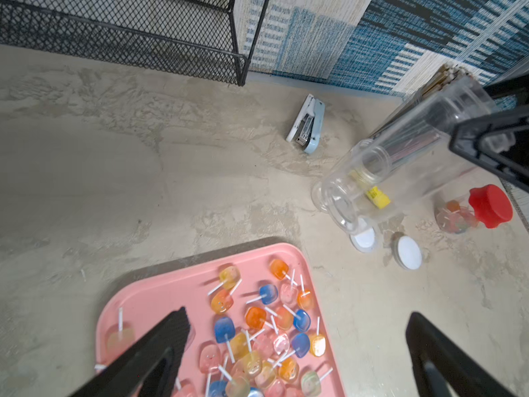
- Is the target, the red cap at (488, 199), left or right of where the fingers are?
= right
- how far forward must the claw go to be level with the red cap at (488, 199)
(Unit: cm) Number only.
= 27.8
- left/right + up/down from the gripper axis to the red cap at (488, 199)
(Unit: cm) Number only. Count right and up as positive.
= [32.6, -9.1]
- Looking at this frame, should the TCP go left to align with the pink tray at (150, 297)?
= Yes
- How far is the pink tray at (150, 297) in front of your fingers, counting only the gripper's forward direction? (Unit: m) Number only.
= 0.094
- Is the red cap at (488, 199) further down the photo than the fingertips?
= No
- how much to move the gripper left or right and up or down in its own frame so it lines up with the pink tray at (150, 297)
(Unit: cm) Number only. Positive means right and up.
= [-14.5, -9.6]
